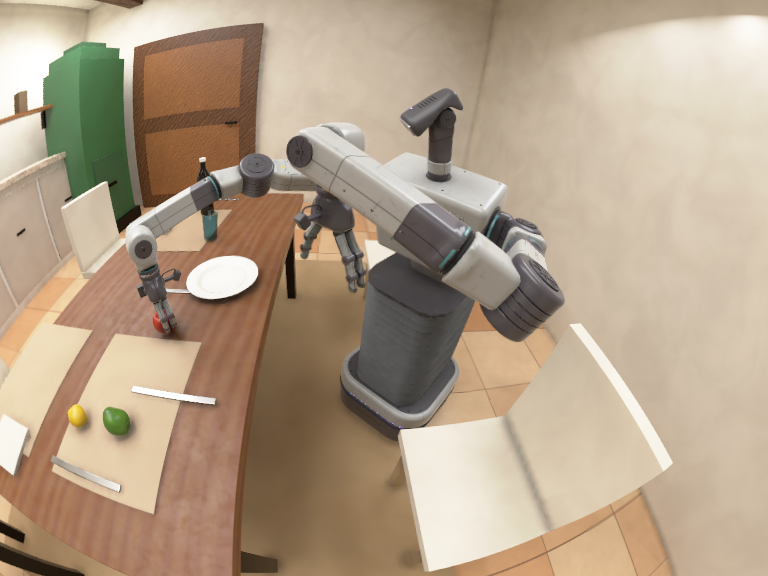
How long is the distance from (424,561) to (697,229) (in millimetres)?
1811

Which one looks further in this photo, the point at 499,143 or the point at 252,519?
the point at 499,143

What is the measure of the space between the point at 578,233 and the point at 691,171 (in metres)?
0.987

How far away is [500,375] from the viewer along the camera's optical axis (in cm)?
168.3

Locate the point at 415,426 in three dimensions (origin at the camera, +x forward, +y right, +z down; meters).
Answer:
(1.140, 0.133, 0.583)

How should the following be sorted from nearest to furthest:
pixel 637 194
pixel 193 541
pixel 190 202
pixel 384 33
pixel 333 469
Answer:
1. pixel 193 541
2. pixel 190 202
3. pixel 333 469
4. pixel 637 194
5. pixel 384 33

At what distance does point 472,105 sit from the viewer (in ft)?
10.205

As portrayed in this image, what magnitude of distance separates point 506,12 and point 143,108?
455.5 cm

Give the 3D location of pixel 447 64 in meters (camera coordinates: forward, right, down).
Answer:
(2.770, 0.764, -2.690)

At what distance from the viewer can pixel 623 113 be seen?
1196 millimetres

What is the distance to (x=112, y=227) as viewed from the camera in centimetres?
143.1

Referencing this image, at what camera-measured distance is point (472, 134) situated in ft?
10.940

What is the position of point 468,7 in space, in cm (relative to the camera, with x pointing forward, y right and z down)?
(229.6, 102.3, -339.5)

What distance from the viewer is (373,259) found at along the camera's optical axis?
5.584 feet

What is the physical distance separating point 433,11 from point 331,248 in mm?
3090

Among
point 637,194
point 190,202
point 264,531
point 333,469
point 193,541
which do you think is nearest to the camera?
point 193,541

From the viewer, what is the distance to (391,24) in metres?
2.413

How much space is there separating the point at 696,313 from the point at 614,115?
132.8cm

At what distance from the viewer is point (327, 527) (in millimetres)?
874

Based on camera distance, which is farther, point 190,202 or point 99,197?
point 99,197

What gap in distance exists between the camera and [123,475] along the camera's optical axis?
33.3 centimetres

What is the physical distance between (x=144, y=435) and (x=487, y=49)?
14.299ft
